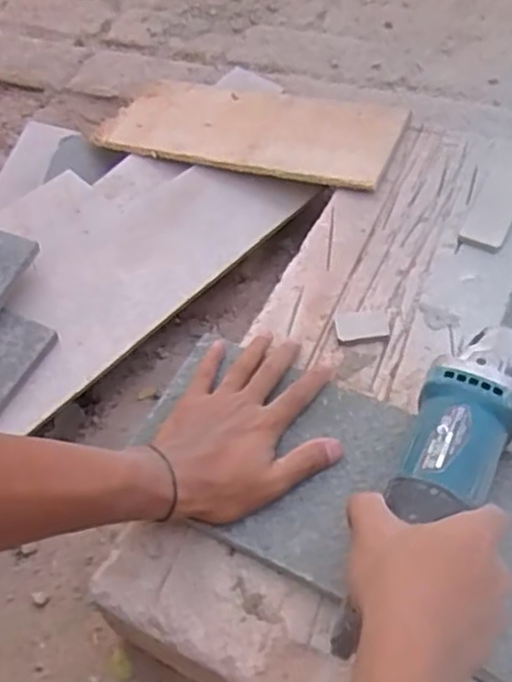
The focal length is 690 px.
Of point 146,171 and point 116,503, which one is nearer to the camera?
point 116,503

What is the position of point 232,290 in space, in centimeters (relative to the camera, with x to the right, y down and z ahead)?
(-2.6, -5.7, 75.9)

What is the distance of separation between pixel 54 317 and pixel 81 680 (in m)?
0.310

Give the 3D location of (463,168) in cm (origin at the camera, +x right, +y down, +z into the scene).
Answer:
(22.2, -18.5, 72.6)

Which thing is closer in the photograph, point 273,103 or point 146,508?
point 146,508

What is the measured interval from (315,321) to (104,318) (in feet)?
0.670

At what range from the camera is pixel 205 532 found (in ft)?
1.659

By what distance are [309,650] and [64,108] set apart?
0.806 metres

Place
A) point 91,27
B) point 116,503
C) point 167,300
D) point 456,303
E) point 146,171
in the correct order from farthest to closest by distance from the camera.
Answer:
point 91,27, point 146,171, point 167,300, point 456,303, point 116,503

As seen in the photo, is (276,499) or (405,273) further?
(405,273)

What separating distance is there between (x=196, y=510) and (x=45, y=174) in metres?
0.472

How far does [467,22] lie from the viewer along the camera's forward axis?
0.989 meters

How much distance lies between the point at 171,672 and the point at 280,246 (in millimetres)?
440

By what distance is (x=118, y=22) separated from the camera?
105.6 centimetres

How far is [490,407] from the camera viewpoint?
0.457 meters

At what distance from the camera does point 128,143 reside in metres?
0.816

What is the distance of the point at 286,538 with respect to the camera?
49.0 cm

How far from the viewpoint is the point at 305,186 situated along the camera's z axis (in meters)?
0.745

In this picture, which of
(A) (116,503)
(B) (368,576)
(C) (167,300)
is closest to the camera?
(B) (368,576)

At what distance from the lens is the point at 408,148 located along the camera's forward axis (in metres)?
0.753

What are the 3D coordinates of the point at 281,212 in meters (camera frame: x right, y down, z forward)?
(0.027, -0.140, 0.737)

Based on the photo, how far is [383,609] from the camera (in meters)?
0.347

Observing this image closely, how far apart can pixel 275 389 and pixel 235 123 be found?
1.285 feet
